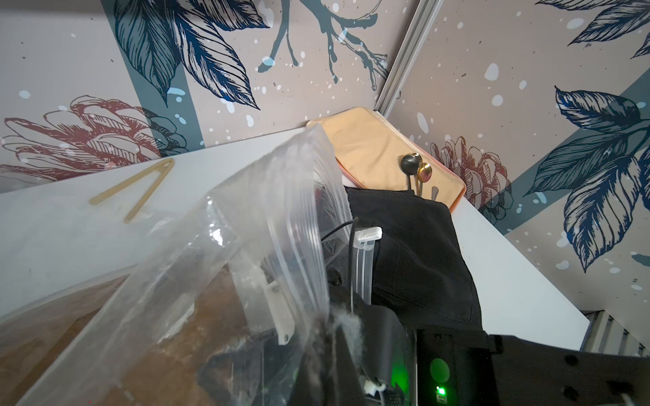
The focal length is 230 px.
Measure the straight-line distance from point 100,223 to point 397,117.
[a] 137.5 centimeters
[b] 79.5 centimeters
b

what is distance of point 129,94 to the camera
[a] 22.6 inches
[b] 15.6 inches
b

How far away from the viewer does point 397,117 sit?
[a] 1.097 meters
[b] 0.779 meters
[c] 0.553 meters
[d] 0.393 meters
b

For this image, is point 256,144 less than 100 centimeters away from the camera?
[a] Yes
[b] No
a

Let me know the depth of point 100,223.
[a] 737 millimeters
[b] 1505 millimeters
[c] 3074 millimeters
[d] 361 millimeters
d

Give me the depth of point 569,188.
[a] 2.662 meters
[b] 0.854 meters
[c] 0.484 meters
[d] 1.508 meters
c

